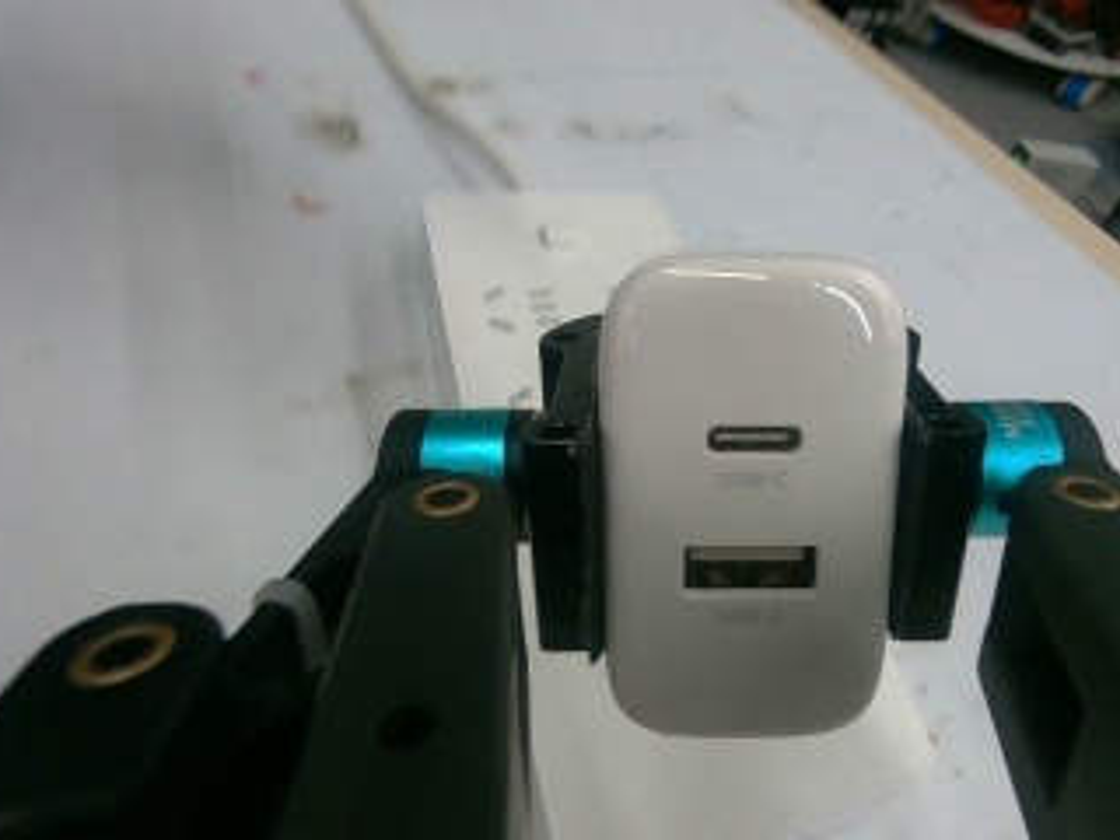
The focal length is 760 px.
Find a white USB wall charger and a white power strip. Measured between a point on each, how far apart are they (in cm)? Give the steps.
White USB wall charger: at (750, 341), depth ≈ 7.8 cm
White power strip: at (533, 253), depth ≈ 24.9 cm
Gap across the image ≈ 6.9 cm
Depth gap = 24.9 - 7.8 = 17.1 cm
Total distance = √(gap across the image² + depth gap²) = √(6.9² + 17.1²) = 18.4 cm
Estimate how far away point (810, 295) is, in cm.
7.9
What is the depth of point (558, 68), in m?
0.404
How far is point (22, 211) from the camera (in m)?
0.254
